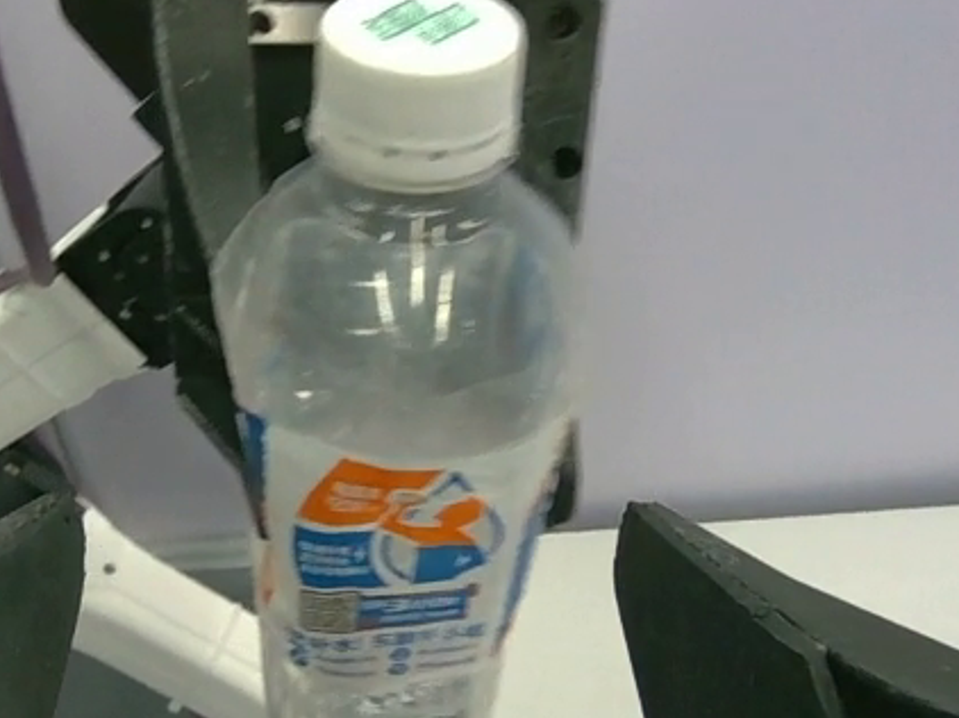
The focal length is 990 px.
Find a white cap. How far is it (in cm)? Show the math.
Pixel: (419, 48)
Edges: (318, 79), (522, 93)
Apparent size = √((522 - 318)² + (93 - 79)²) = 204 px
Physical size ≈ 2.9 cm
Distance from the camera = focal length × physical size / apparent size = 990 × 2.9 / 204 = 14.1 cm
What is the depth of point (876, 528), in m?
0.81
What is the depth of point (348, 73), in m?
0.14
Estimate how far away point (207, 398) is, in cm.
24.4
